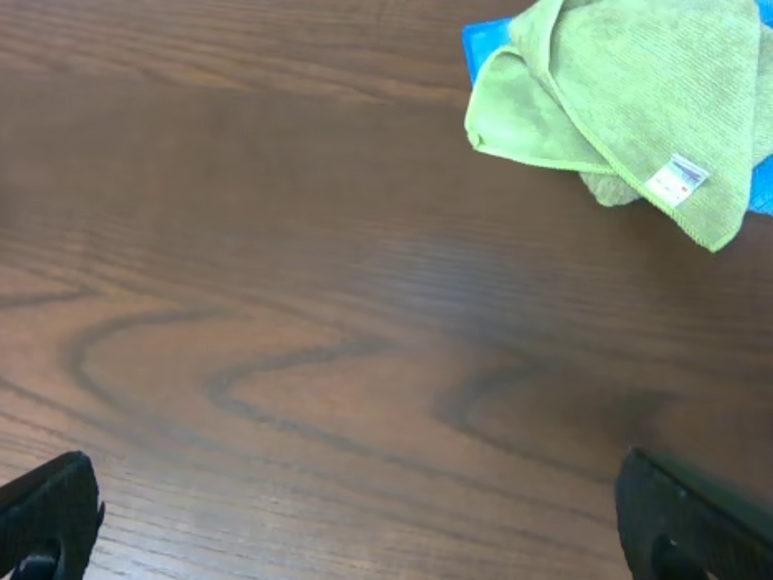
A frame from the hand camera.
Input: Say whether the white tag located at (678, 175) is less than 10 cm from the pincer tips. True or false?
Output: false
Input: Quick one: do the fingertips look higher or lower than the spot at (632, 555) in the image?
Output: higher
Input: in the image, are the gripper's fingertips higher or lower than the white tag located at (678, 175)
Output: lower
